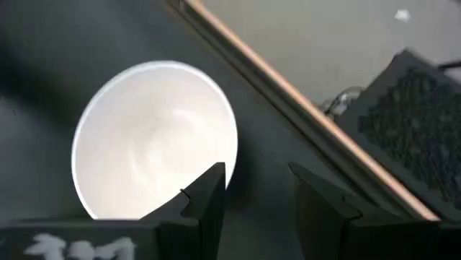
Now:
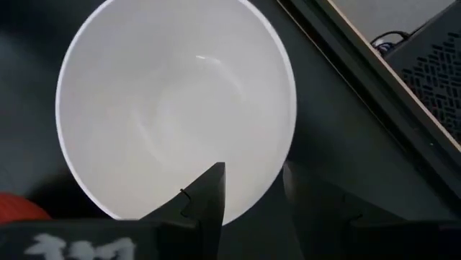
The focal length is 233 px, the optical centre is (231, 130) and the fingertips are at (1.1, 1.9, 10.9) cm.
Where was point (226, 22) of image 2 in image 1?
[193, 88]
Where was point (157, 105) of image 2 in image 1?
[147, 149]
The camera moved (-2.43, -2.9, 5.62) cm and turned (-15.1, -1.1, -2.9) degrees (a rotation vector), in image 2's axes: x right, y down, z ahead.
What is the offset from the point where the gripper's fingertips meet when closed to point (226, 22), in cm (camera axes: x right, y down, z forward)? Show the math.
Match in image 1: (193, 88)
Lens distortion: small
Without the rotation = (193, 88) rotated by (15.1, 1.1, 2.9) degrees = (198, 18)
Parallax in x = 198 - 226 = -28 px
Pixels from centre = 198 - 231 = -33 px
Depth = (focal length * move right - pixels from centre * move ahead) / parallax = (233 * (-2.43) - (-33) * 5.62) / (-28) = (-566.19 - (-185.46)) / (-28) = -380.73 / (-28) = 13.6 cm
Right of the camera = (x - centre x) * depth / focal length = (226 - 231) * 13.6 / 233 = -0.3 cm
Down from the camera = (y - centre y) * depth / focal length = (22 - 130) * 13.6 / 233 = -6.3 cm
Offset = (right, down, depth) - fingertips = (-0.3, -6.3, 13.6) - (1.1, 1.9, 10.9) = (-1.4, -8.2, 2.7) cm
Between the fingers? no
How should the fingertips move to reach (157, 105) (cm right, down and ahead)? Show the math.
Match in image 1: (147, 149)
Lens distortion: small
Without the rotation = (147, 149) rotated by (15.1, 1.1, 2.9) degrees = (151, 83)
Parallax in y = 83 - 105 = -22 px
Pixels from centre = 83 - 130 = -47 px
Depth = (focal length * move down - pixels from centre * move ahead) / parallax = (233 * (-2.9) - (-47) * 5.62) / (-22) = (-675.7 - (-264.14)) / (-22) = -411.56 / (-22) = 18.7 cm
Right of the camera = (x - centre x) * depth / focal length = (157 - 231) * 18.7 / 233 = -5.9 cm
Down from the camera = (y - centre y) * depth / focal length = (105 - 130) * 18.7 / 233 = -2.0 cm
Offset = (right, down, depth) - fingertips = (-5.9, -2.0, 18.7) - (1.1, 1.9, 10.9) = (-7.0, -3.9, 7.8) cm
Between the fingers? no
